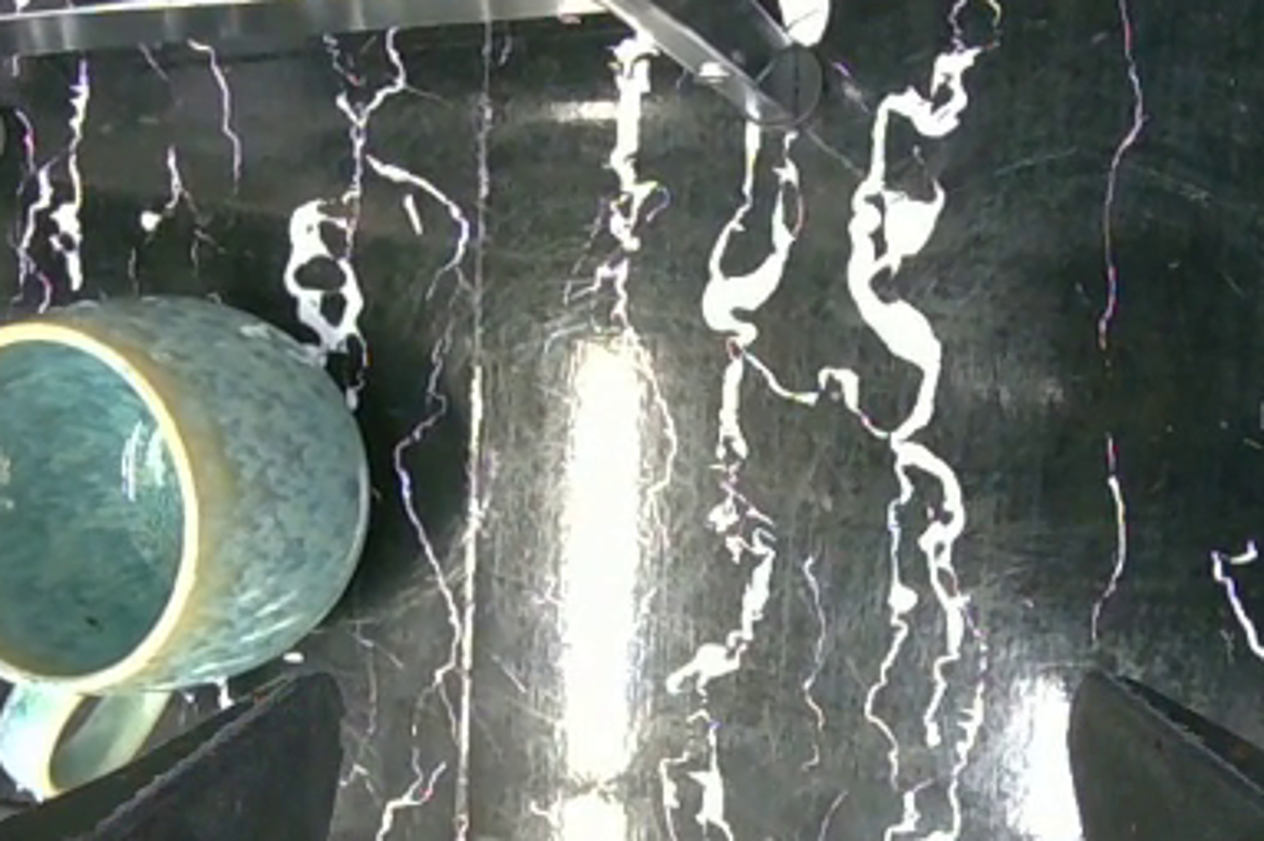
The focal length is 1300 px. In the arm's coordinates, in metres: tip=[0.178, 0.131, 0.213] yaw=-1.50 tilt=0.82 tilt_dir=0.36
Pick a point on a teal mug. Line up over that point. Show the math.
Teal mug: pixel (133, 489)
Going straight down, the gripper lands at: (941, 543)
Error right in the image ≈ -0.241 m
Error up in the image ≈ 0.014 m
Image right, in the arm's axes = (cos(yaw), sin(yaw)) = (cos(-1.50), sin(-1.50)) = (0.071, -0.997)
Image up, in the arm's axes = (-sin(yaw), cos(yaw)) = (0.997, 0.071)
Move = error right × image right + error up × image up = -0.241 × (0.071, -0.997) + 0.014 × (0.997, 0.071) = (-0.003, 0.241) m
Target = tip + move = (0.178, 0.131) + (-0.003, 0.241) = (0.175, 0.372) m
Distance to move = √((-0.003)² + 0.241²) = 0.241 m
Lined up to begin with (within 0.02 m)? 0.241 ≥ 0.02, so no
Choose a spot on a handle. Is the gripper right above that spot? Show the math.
Handle: pixel (47, 753)
Going straight down, the gripper lands at: (941, 543)
Error right in the image ≈ -0.228 m
Error up in the image ≈ -0.054 m
Image right, in the arm's axes = (cos(yaw), sin(yaw)) = (cos(-1.50), sin(-1.50)) = (0.071, -0.997)
Image up, in the arm's axes = (-sin(yaw), cos(yaw)) = (0.997, 0.071)
Move = error right × image right + error up × image up = -0.228 × (0.071, -0.997) + (-0.054) × (0.997, 0.071) = (-0.070, 0.223) m
Target = tip + move = (0.178, 0.131) + (-0.070, 0.223) = (0.108, 0.354) m
Distance to move = √((-0.070)² + 0.223²) = 0.234 m
Lined up (within 0.02 m)? 0.234 ≥ 0.02, so no
